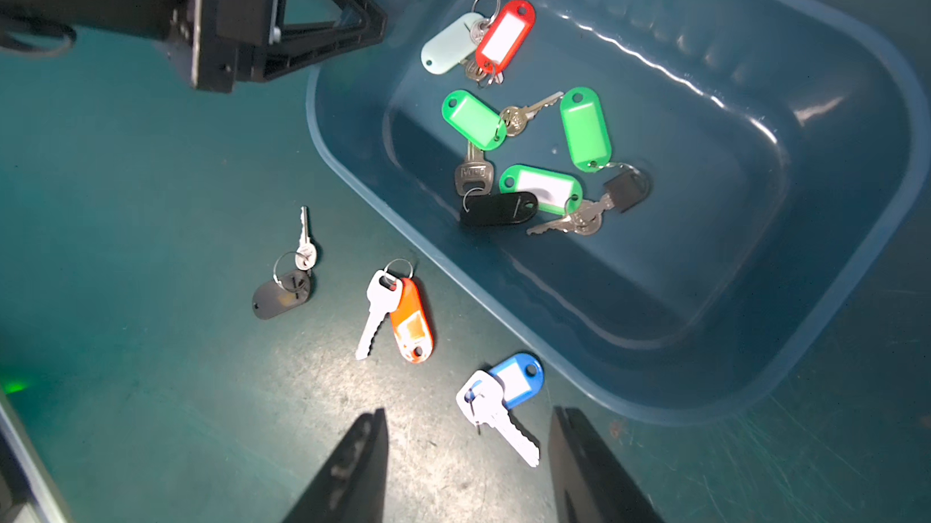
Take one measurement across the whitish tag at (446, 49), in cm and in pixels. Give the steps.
True size ≈ 5.1 cm
Edge pixels: (424, 67), (487, 19)
Apparent size = sqrt((487 - 424)^2 + (67 - 19)^2) = 79 px
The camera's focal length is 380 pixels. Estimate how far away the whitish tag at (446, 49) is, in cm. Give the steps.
Depth = focal length * true size / apparent size = 380 * 5.1 / 79 = 24.5 cm
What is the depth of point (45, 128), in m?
0.352
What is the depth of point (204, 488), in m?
0.256
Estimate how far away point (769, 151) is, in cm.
20.3
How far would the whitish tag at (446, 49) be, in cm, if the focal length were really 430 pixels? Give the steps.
Depth = focal length * true size / apparent size = 430 * 5.1 / 79 = 27.8 cm
